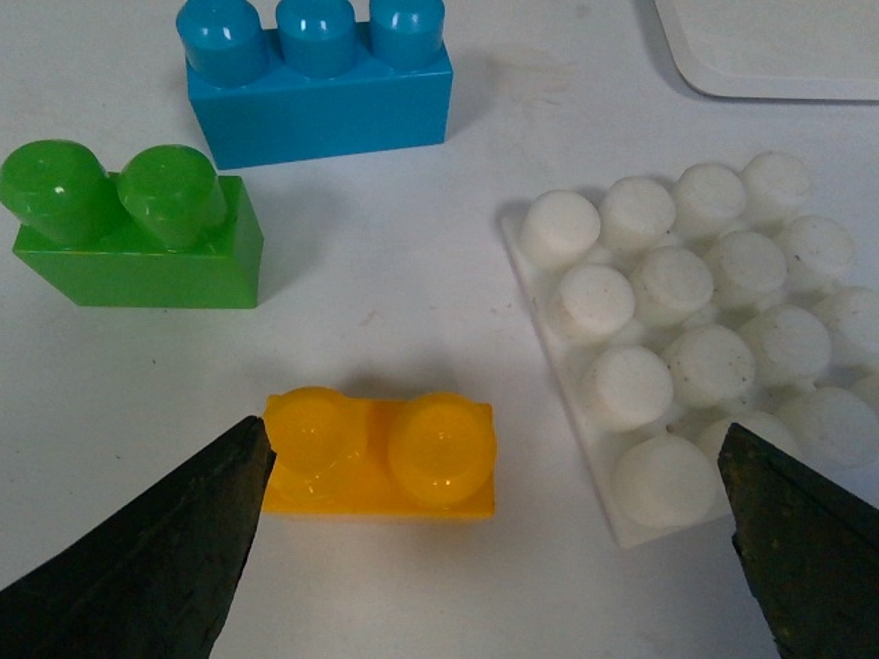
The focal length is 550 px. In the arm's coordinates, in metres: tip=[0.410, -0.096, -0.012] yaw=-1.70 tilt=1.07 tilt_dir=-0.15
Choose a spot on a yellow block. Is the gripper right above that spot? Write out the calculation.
Yellow block: at (378, 453)
Where the gripper would land: (473, 482)
Offset right in the image ≈ -0.023 m
Offset up in the image ≈ 0.010 m
Image right, in the arm's axes = (cos(yaw), sin(yaw)) = (cos(-1.70), sin(-1.70)) = (-0.129, -0.992)
Image up, in the arm's axes = (-sin(yaw), cos(yaw)) = (0.992, -0.129)
Move = offset right · image right + offset up · image up = -0.023 · (-0.129, -0.992) + 0.010 · (0.992, -0.129) = (0.013, 0.022) m
Target = tip + move = (0.410, -0.096) + (0.013, 0.022) = (0.423, -0.074) m
Distance to move = √(0.013² + 0.022²) = 0.026 m
Lined up (within 0.02 m)? 0.026 ≥ 0.02, so no
